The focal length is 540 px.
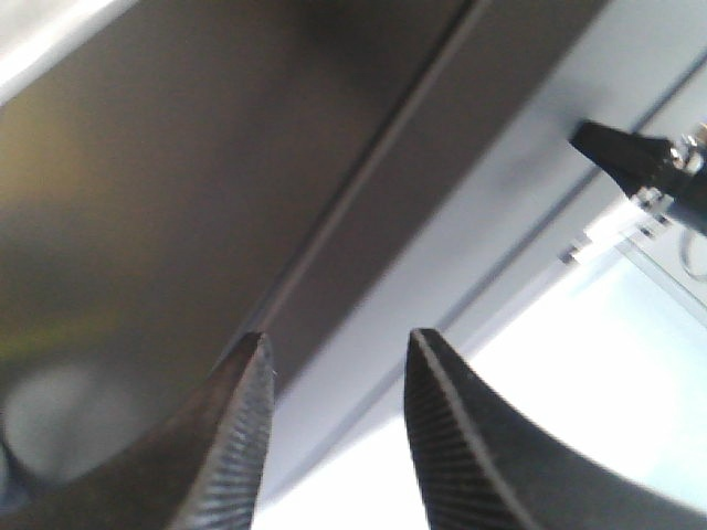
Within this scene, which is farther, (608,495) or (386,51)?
(386,51)

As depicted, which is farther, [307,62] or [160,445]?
[307,62]

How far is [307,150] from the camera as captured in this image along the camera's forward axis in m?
0.218

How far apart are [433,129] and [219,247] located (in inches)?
4.76

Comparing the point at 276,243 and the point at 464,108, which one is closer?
the point at 464,108

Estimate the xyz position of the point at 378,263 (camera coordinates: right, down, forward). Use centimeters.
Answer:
(1.6, 1.0, 23.6)

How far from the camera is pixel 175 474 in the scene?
6.7 cm

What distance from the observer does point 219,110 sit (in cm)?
24.3

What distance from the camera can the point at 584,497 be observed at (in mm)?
63

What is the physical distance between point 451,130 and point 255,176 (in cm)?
8.6

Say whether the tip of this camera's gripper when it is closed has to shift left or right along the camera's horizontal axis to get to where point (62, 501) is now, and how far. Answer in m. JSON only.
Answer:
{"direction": "left", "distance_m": 0.031}

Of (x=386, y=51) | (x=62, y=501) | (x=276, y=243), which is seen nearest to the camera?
(x=62, y=501)

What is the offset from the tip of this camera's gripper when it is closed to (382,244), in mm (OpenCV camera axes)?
(18, -28, 110)

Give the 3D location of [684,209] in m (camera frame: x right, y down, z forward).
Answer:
(0.265, -0.024, 0.424)

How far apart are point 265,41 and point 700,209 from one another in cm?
36.6

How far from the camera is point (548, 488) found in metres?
0.065

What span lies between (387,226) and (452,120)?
51 millimetres

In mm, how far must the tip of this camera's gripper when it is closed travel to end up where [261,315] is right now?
143

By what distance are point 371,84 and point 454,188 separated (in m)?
0.052

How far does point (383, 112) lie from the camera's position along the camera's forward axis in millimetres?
199

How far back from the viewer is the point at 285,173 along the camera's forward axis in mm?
226

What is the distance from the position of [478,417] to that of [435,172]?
0.139 meters

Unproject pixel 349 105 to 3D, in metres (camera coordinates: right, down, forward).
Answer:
(0.003, -0.050, 0.202)

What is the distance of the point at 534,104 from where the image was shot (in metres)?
0.199

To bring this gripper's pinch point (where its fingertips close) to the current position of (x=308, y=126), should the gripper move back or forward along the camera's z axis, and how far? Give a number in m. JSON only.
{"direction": "forward", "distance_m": 0.094}

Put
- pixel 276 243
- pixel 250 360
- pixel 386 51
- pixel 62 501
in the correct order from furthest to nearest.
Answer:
pixel 276 243 → pixel 386 51 → pixel 250 360 → pixel 62 501

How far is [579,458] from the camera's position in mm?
74
